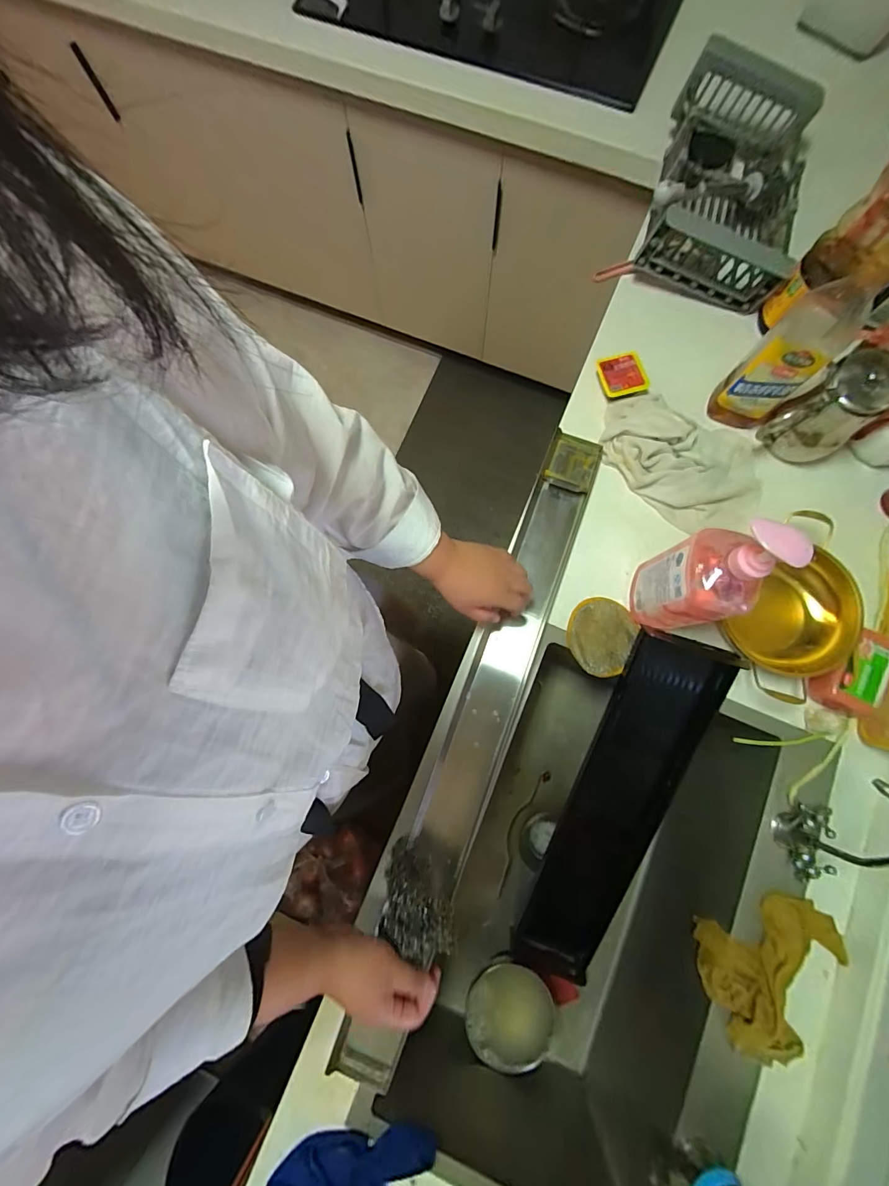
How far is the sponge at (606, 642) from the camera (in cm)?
61.0
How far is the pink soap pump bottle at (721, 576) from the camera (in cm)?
48.9
